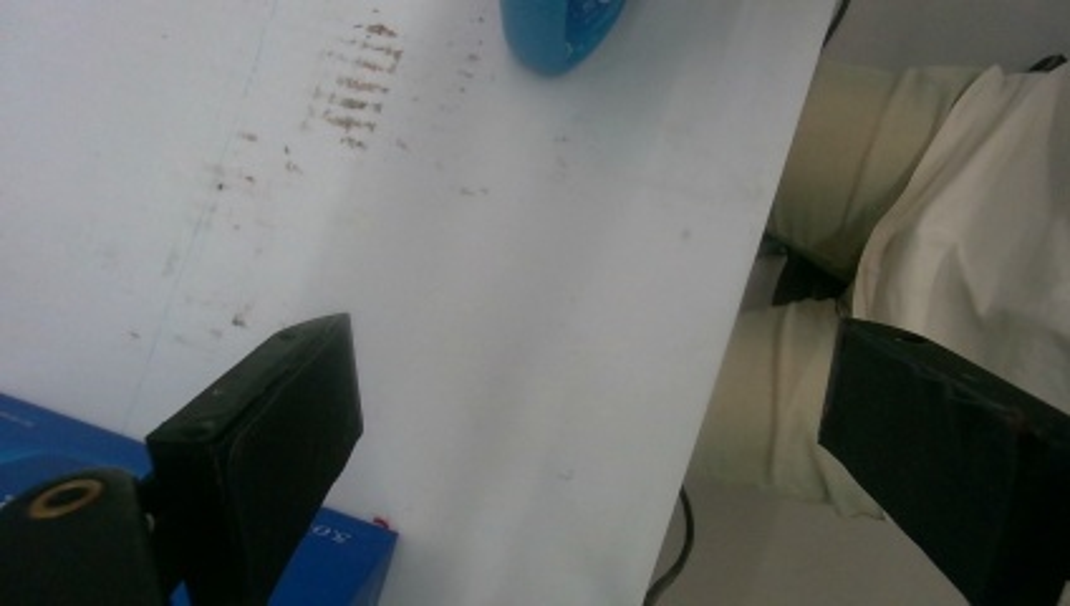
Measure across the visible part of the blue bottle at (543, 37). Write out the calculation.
Actual size ≈ 5.3 cm
Edges: (505, 37), (604, 37)
Size in pixels = 604 - 505 = 99 px
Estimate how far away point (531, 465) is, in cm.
30.1
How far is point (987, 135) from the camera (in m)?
0.392
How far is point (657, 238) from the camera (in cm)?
30.5
